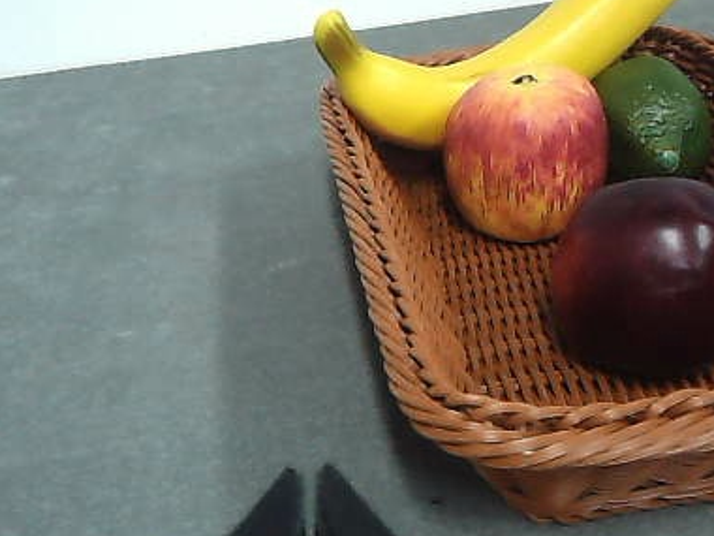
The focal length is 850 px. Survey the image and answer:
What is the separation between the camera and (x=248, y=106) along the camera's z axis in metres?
0.587

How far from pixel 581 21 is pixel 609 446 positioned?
0.257 metres

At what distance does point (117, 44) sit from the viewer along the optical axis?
2.262 feet

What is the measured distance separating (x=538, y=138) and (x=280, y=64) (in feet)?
1.165

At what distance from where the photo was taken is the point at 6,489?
0.288 m

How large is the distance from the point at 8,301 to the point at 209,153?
6.81 inches

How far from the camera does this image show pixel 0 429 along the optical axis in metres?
0.316

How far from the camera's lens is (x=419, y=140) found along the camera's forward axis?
0.405 m

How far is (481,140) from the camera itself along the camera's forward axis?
35.4 cm

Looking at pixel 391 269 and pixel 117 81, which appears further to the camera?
pixel 117 81

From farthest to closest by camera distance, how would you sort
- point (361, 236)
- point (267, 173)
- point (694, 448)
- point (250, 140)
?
point (250, 140) → point (267, 173) → point (361, 236) → point (694, 448)

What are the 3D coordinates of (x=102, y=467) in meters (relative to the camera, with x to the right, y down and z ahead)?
(-0.089, 0.070, 0.294)

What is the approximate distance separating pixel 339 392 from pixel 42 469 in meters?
0.110

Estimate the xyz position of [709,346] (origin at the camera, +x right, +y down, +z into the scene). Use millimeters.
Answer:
(114, 26, 285)

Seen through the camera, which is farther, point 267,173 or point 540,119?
point 267,173

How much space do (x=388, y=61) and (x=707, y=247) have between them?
17.9cm

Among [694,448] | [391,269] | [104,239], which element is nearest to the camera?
[694,448]

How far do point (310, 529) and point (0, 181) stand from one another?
1.148 ft

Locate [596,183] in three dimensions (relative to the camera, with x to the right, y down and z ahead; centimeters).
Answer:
(10.0, -3.5, 36.6)

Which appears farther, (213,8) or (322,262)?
(213,8)

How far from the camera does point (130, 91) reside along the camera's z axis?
0.637 meters

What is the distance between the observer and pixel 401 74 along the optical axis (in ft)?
1.294

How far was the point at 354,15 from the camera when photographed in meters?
0.714
